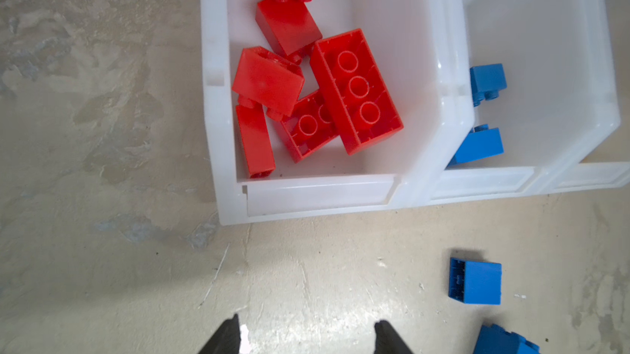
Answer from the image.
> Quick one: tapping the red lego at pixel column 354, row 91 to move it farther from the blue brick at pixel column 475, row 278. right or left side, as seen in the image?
right
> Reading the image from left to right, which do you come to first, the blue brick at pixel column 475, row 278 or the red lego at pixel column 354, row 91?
the red lego
